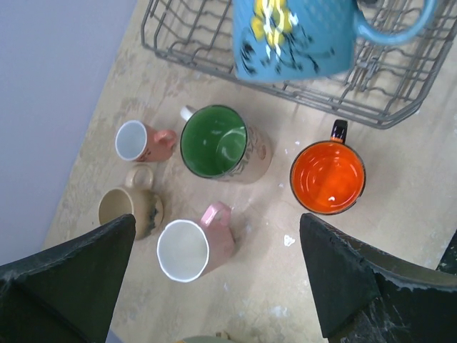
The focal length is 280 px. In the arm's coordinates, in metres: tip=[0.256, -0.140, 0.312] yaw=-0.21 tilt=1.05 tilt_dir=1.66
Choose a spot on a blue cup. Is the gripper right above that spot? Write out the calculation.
Blue cup: at (286, 39)
Going straight down, the gripper lands at: (315, 216)
Gap right in the image ~ 0.037 m (measured parallel to the ground, though from here the point appears left of the landing spot)
Gap up in the image ~ 0.103 m
Image right, in the arm's axes = (cos(yaw), sin(yaw)) = (cos(-0.21), sin(-0.21)) = (0.978, -0.208)
Image up, in the arm's axes = (-sin(yaw), cos(yaw)) = (0.208, 0.978)
Move = gap right * image right + gap up * image up = 0.037 * (0.978, -0.208) + 0.103 * (0.208, 0.978) = (0.058, 0.093) m
Target = tip + move = (0.256, -0.140) + (0.058, 0.093) = (0.314, -0.047) m
Distance to move = sqrt(0.058**2 + 0.093**2) = 0.110 m
Lined up (within 0.02 m)? 0.110 >= 0.02, so no
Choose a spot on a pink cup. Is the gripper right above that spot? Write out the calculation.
Pink cup: at (193, 248)
Going straight down, the gripper lands at: (315, 216)
Gap right in the image ~ -0.189 m
Gap up in the image ~ -0.052 m
Image right, in the arm's axes = (cos(yaw), sin(yaw)) = (cos(-0.21), sin(-0.21)) = (0.978, -0.208)
Image up, in the arm's axes = (-sin(yaw), cos(yaw)) = (0.208, 0.978)
Move = gap right * image right + gap up * image up = -0.189 * (0.978, -0.208) + (-0.052) * (0.208, 0.978) = (-0.196, -0.012) m
Target = tip + move = (0.256, -0.140) + (-0.196, -0.012) = (0.060, -0.152) m
Distance to move = sqrt((-0.196)**2 + (-0.012)**2) = 0.196 m
Lined up (within 0.02 m)? 0.196 >= 0.02, so no
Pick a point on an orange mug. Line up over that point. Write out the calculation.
Orange mug: at (327, 171)
Going straight down, the gripper lands at: (315, 216)
Gap right in the image ~ 0.021 m
Gap up in the image ~ 0.065 m
Image right, in the arm's axes = (cos(yaw), sin(yaw)) = (cos(-0.21), sin(-0.21)) = (0.978, -0.208)
Image up, in the arm's axes = (-sin(yaw), cos(yaw)) = (0.208, 0.978)
Move = gap right * image right + gap up * image up = 0.021 * (0.978, -0.208) + 0.065 * (0.208, 0.978) = (0.034, 0.059) m
Target = tip + move = (0.256, -0.140) + (0.034, 0.059) = (0.290, -0.081) m
Distance to move = sqrt(0.034**2 + 0.059**2) = 0.068 m
Already lined up (within 0.02 m)? 0.068 >= 0.02, so no
